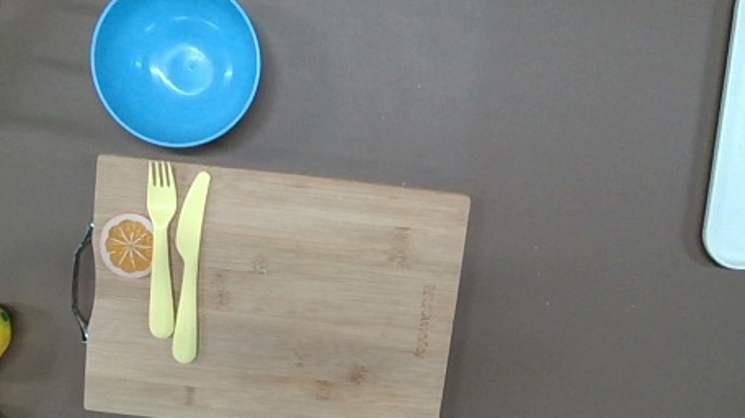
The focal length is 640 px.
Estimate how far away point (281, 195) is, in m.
0.556
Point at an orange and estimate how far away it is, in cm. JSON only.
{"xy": [126, 237], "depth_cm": 55.7}
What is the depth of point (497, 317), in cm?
58.8
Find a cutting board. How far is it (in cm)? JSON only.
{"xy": [330, 276], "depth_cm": 56.7}
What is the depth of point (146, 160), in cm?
55.0
